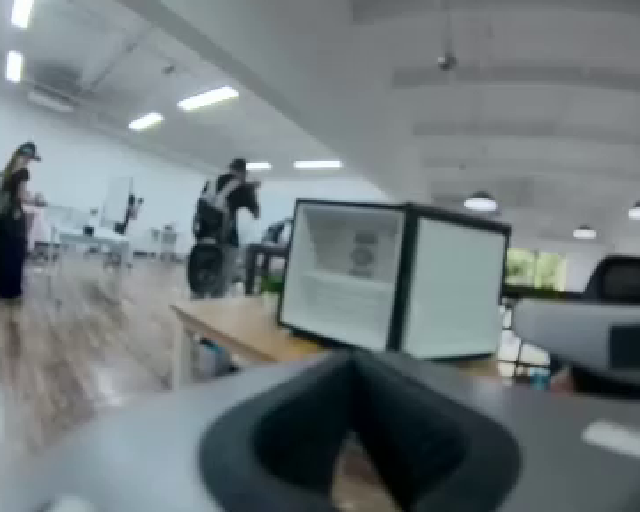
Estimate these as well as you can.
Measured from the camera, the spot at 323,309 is 107.0 cm away.
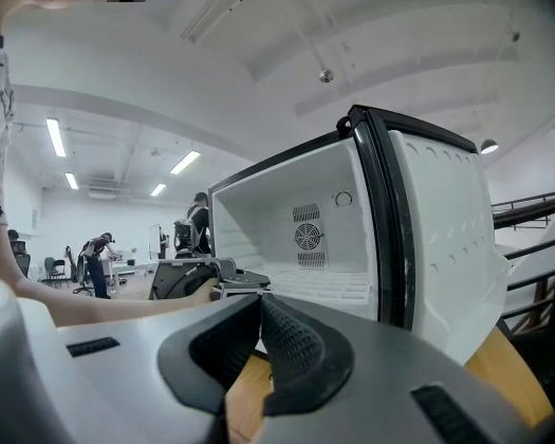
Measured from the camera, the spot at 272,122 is 237.2 cm away.
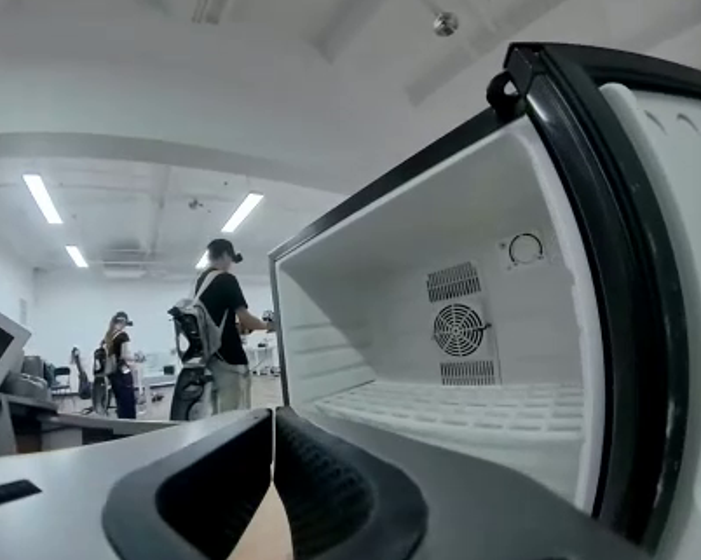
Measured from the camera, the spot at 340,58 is 218.8 cm away.
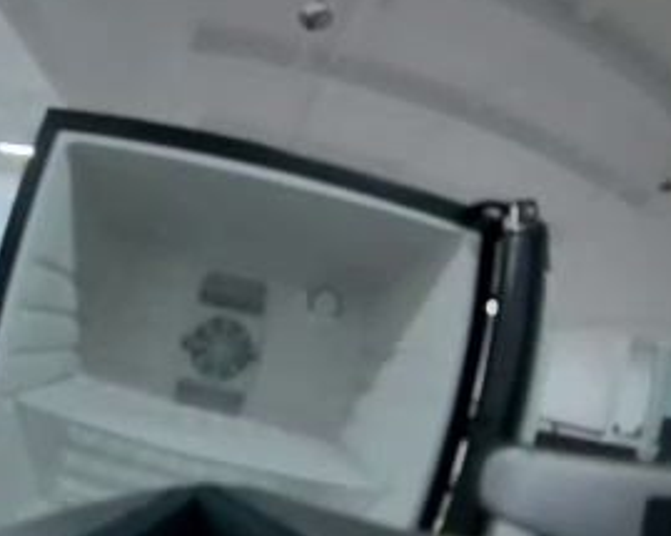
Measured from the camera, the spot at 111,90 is 189.8 cm away.
